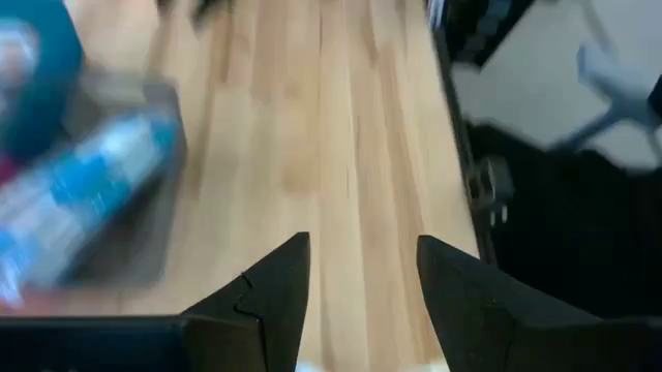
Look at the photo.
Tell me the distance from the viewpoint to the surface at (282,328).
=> 0.073 metres
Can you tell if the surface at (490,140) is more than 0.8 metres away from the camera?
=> No
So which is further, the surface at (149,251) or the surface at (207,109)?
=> The surface at (207,109)
